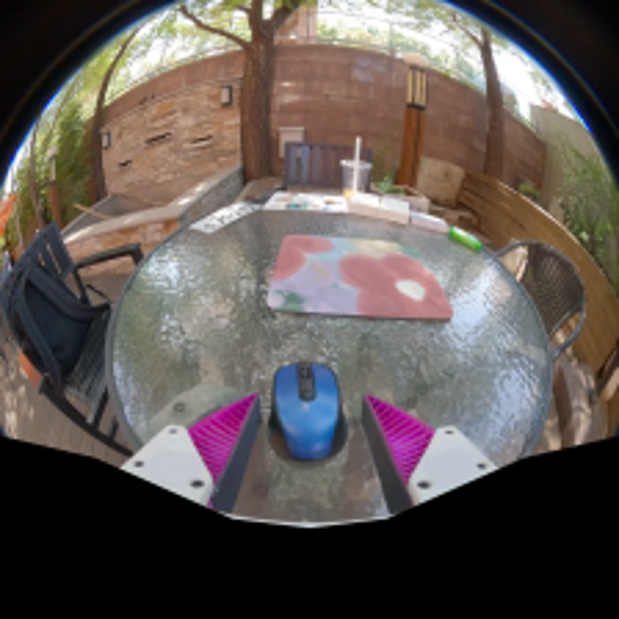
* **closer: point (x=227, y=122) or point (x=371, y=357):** point (x=371, y=357)
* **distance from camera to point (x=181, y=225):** 146 centimetres
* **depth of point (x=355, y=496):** 14 centimetres
